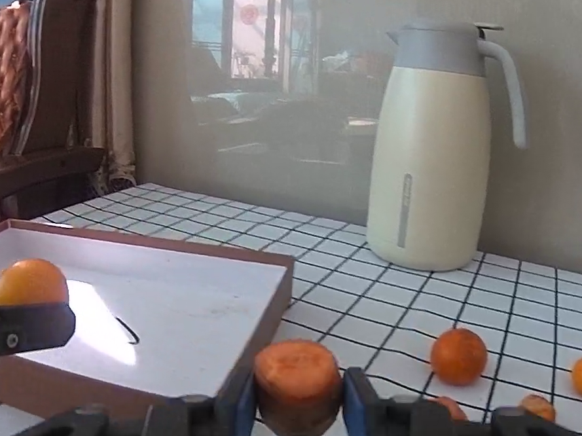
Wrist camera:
<question>Tell me if the orange at pixel x=459, y=351 would slide into a 0.07 metres opening without touching the sides.</question>
<answer>Yes.</answer>
<question>How far away from the viewer does the orange at pixel x=459, y=351 sit? Roughly is fine.</question>
<answer>0.32 metres.</answer>
